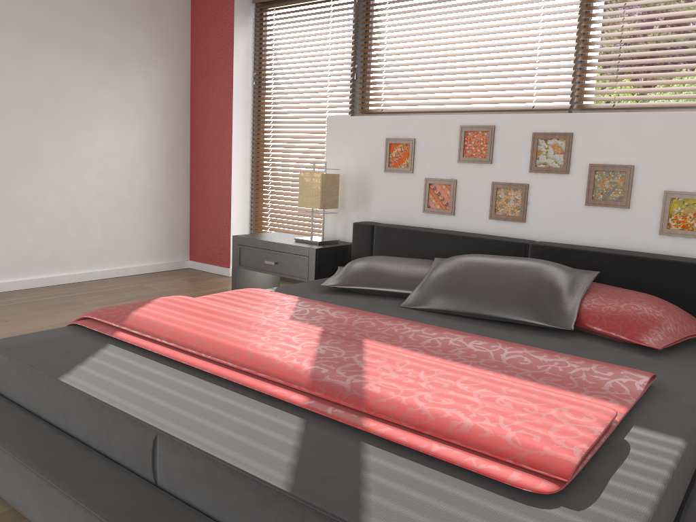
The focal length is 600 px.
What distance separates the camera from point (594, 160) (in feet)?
9.48

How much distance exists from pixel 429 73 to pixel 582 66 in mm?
923

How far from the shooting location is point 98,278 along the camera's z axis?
435 cm

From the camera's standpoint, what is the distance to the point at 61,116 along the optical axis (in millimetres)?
4003

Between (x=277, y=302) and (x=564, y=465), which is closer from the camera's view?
(x=564, y=465)

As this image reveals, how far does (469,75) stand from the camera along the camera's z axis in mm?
3595

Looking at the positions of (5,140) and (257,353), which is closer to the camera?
(257,353)

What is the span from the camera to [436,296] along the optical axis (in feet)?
8.24

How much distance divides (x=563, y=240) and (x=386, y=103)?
1.53m

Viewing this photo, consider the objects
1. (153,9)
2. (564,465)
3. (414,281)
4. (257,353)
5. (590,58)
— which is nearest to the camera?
(564,465)

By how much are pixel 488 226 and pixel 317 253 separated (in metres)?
0.96

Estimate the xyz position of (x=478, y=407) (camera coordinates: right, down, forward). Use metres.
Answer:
(0.30, 0.34, 1.39)

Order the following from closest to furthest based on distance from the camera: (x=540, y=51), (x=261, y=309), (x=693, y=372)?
(x=693, y=372)
(x=261, y=309)
(x=540, y=51)

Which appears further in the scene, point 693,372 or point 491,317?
point 491,317

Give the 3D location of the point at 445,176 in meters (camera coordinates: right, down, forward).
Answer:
(0.55, -0.47, 3.38)

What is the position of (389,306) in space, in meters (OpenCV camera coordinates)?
(0.18, 0.20, 2.58)

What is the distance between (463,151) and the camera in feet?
10.8

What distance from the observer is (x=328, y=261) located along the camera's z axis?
139 inches

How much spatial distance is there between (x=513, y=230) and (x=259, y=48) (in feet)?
8.34

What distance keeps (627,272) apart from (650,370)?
883 millimetres

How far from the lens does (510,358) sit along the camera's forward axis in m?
1.83

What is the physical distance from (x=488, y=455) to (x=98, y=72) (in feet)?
13.0

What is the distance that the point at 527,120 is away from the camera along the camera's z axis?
3.06 metres
